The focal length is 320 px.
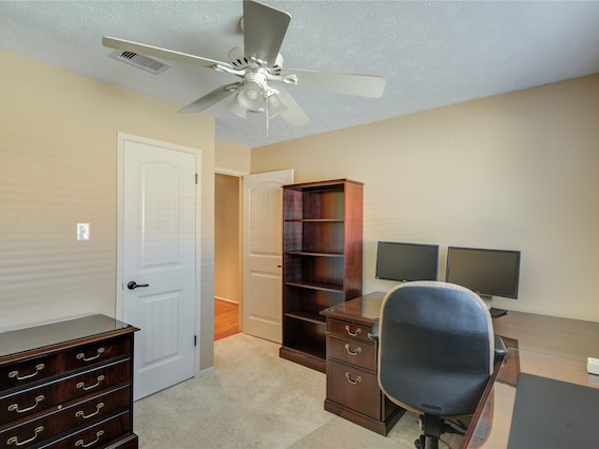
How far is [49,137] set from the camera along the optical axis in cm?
219

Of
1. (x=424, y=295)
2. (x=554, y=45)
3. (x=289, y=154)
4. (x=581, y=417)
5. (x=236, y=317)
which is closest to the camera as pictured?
(x=581, y=417)

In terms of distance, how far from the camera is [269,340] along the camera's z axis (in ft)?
12.8

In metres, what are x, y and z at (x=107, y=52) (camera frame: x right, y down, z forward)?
(-1.16, -1.04, 1.99)

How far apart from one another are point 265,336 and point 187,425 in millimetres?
1692

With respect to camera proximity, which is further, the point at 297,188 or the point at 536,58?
the point at 297,188

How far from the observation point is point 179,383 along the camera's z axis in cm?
287

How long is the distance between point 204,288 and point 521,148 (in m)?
2.92

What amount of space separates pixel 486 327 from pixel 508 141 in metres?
1.69

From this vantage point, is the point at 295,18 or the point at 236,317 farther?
the point at 236,317

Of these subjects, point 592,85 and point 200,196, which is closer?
point 592,85

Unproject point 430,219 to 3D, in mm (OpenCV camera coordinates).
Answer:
(1154, -41, 2741)

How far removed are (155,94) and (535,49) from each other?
266 cm

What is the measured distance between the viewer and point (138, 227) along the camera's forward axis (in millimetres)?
2635

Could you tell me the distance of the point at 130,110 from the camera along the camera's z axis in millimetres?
2580

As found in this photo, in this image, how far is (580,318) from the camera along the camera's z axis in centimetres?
205

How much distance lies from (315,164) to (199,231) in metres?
1.46

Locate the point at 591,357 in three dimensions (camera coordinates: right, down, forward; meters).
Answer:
(1.37, 0.63, 1.43)

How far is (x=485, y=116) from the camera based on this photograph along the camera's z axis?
2.47 metres

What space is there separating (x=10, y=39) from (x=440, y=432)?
311 cm

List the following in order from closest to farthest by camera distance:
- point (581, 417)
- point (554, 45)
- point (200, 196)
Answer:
1. point (581, 417)
2. point (554, 45)
3. point (200, 196)

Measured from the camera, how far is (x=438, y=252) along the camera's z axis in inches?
99.8

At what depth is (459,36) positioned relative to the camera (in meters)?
1.67
